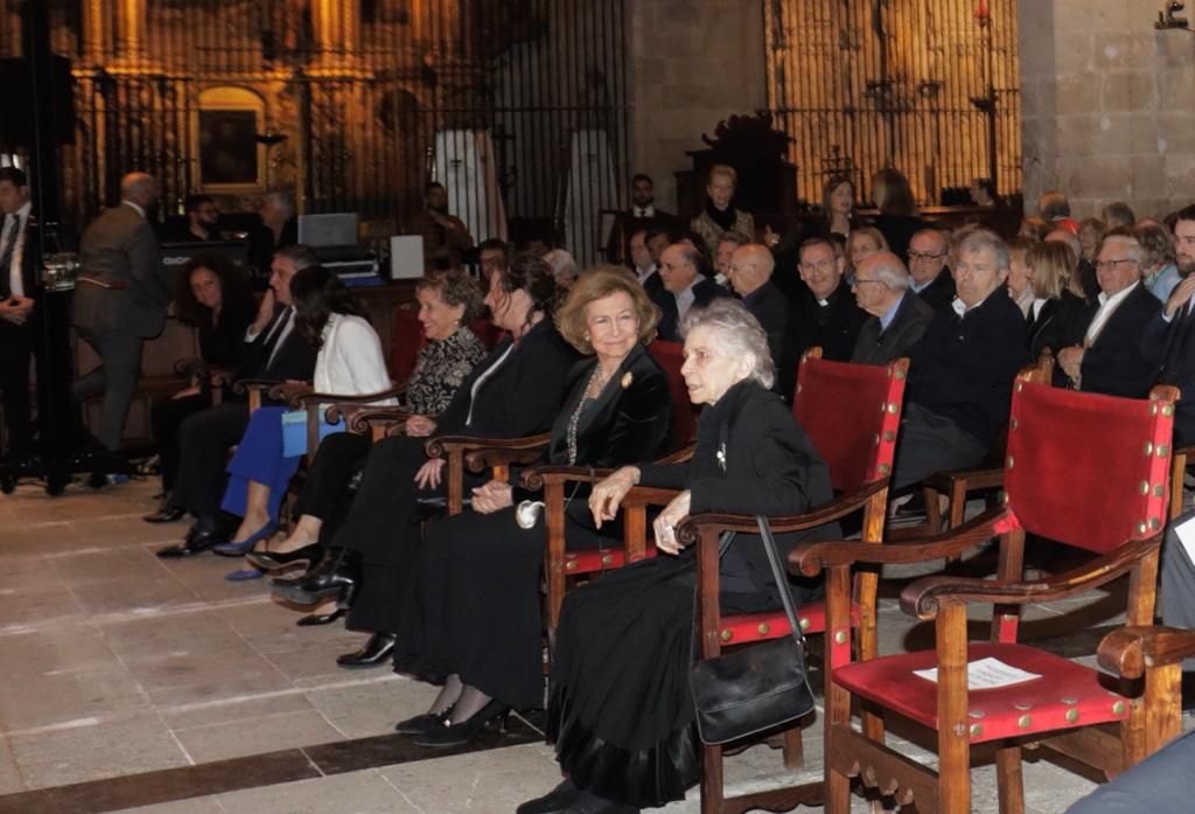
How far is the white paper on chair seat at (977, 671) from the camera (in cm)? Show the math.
Edges: (913, 672), (1041, 675)
Real size ≈ 22.9 cm
Apparent size = sqrt((1041 - 913)^2 + (675 - 672)^2) = 128 px
Focal length ≈ 1690 px
Depth = focal length * real size / apparent size = 1690 * 22.9 / 128 = 302.4 cm
